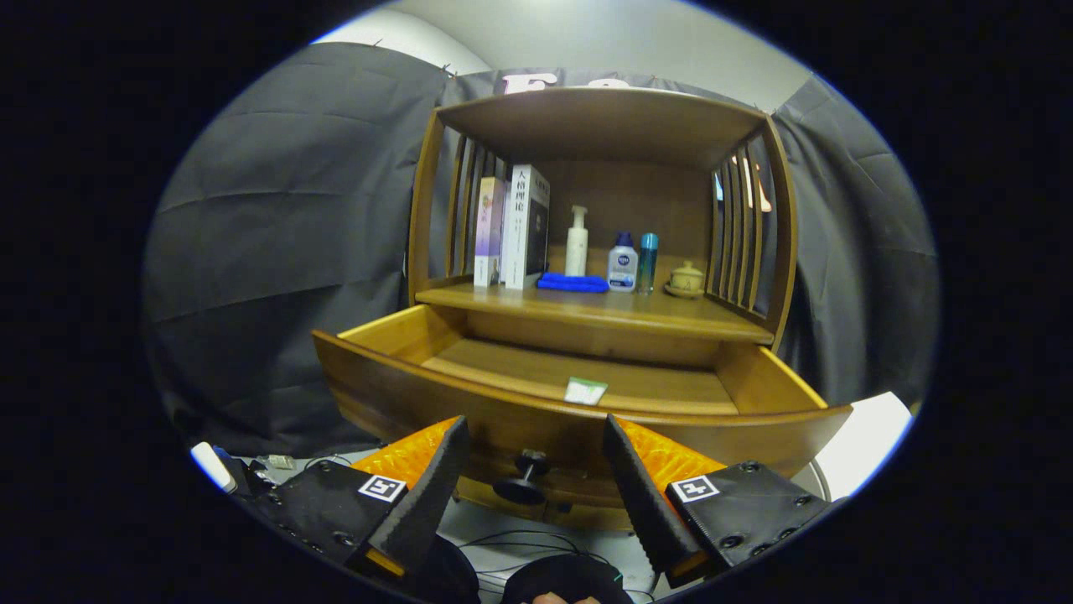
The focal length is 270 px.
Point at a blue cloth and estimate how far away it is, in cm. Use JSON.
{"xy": [553, 282], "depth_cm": 53.1}
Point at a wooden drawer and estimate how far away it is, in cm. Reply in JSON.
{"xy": [433, 345], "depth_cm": 44.0}
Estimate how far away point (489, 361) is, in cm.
44.6
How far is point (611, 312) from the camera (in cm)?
36.7
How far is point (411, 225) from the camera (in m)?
0.385
